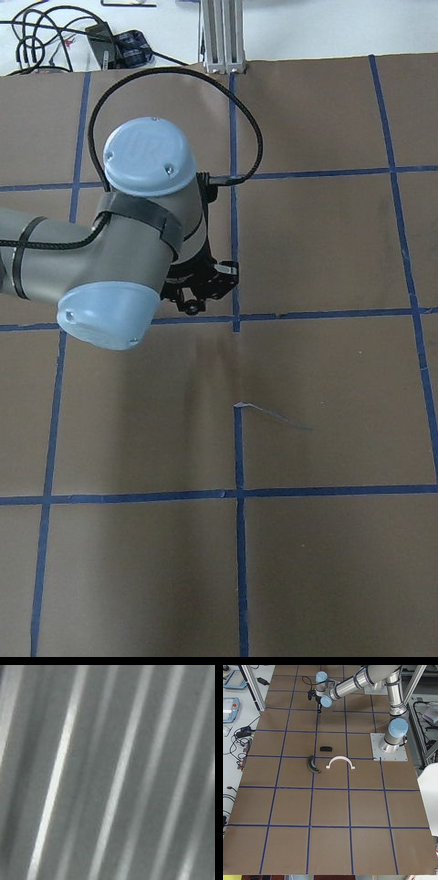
- dist the ribbed metal tray near 103,741 to point 74,839 (mm): 34
- camera-to-ribbed metal tray near 103,741 distance (mm): 170
- point 44,862 depth estimate (mm): 178
- viewer distance to point 74,839 (mm): 175
- point 81,762 distance from viewpoint (mm): 172
- measured depth of point 49,717 (mm): 173
